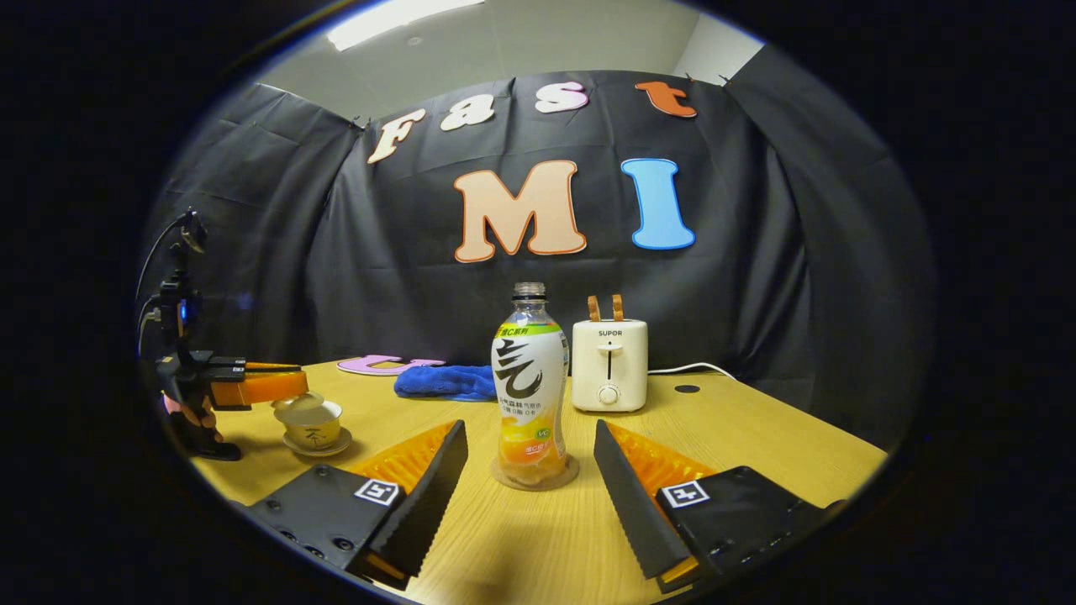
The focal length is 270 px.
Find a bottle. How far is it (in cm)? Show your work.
Position in the image: (529, 391)
Edges: (495, 386), (565, 386)
Size in the image = 565 − 495 = 70 px
Real size ≈ 6.0 cm
Distance from the camera = focal length × real size ÷ size in the image = 270 × 6.0 ÷ 70 = 23.1 cm
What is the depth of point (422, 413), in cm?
42.4
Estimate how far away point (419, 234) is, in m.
0.838
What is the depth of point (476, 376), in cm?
54.1
